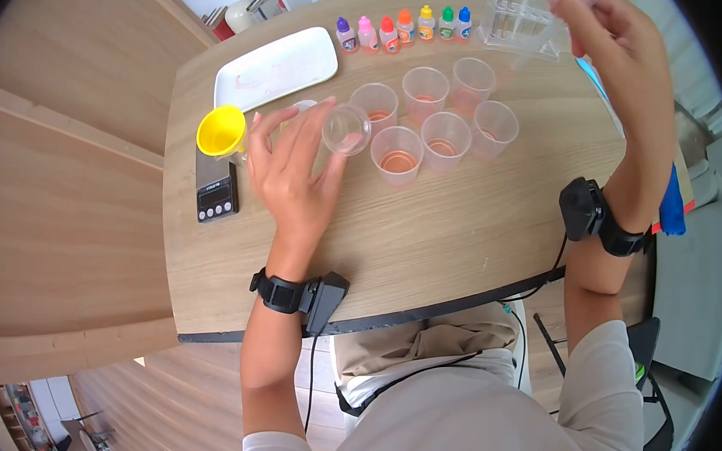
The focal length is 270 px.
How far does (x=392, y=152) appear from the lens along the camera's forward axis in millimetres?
311

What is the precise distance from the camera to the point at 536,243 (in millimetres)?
279

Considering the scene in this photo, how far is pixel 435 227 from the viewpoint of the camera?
1.001 ft

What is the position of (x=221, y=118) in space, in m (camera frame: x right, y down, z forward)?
(-0.161, -0.128, 0.260)

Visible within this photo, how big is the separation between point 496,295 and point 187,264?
17.47 inches

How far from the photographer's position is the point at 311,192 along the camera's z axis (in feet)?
0.691

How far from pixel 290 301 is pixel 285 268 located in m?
0.035

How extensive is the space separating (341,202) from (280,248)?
0.108 metres

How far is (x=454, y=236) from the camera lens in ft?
0.981

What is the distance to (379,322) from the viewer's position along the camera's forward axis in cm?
30.4

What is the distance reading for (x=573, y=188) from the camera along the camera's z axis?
154 millimetres

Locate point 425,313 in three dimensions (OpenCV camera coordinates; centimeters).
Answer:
(7.7, 10.4, 29.7)

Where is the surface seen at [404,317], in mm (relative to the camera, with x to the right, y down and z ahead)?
(53, 109, 301)

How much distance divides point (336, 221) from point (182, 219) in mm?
258

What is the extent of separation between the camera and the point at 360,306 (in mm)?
309

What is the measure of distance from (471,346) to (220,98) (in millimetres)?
615

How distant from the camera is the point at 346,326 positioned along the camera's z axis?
0.305 meters

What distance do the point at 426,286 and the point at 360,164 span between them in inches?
6.75
